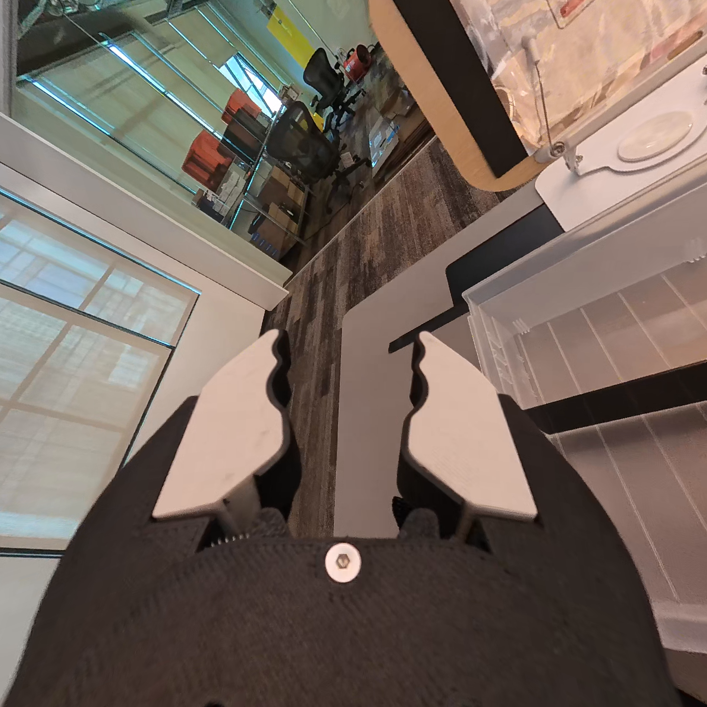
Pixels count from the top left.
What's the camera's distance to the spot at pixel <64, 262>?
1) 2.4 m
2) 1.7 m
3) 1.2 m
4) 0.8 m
1
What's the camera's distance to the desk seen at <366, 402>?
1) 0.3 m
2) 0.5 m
2
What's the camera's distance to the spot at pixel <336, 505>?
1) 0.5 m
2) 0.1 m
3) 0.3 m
1
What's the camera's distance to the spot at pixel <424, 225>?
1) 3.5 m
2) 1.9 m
2
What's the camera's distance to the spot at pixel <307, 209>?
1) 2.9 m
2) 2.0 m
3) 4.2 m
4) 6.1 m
3
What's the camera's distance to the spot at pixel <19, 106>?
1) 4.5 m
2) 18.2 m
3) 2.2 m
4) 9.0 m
3
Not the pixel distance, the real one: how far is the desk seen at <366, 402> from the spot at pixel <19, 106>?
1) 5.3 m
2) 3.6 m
2
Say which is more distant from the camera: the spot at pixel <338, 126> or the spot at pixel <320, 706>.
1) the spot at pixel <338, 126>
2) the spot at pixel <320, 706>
1
